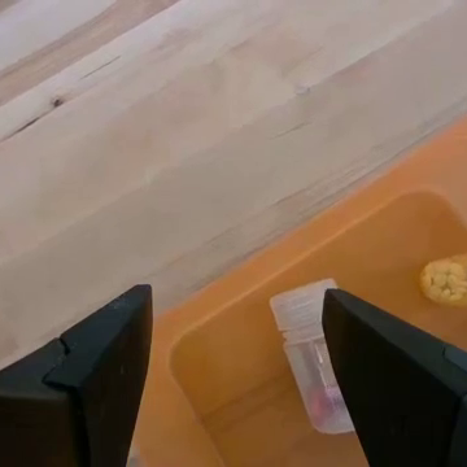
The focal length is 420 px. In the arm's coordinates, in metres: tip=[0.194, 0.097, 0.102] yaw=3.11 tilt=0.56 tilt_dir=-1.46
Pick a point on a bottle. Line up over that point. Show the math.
Bottle: pixel (299, 304)
Spot straight below the gripper: (245, 318)
Offset right in the image ≈ 0.025 m
Offset up in the image ≈ 0.006 m
Image right, in the arm's axes = (cos(yaw), sin(yaw)) = (cos(3.11), sin(3.11)) = (-1.000, 0.032)
Image up, in the arm's axes = (-sin(yaw), cos(yaw)) = (-0.032, -1.000)
Move = offset right × image right + offset up × image up = 0.025 × (-1.000, 0.032) + 0.006 × (-0.032, -1.000) = (-0.025, -0.005) m
New position = tip + move = (0.194, 0.097) + (-0.025, -0.005) = (0.169, 0.092) m
Length of the move = √((-0.025)² + (-0.005)²) = 0.025 m
Already lined up (within 0.02 m)? 0.025 ≥ 0.02, so no
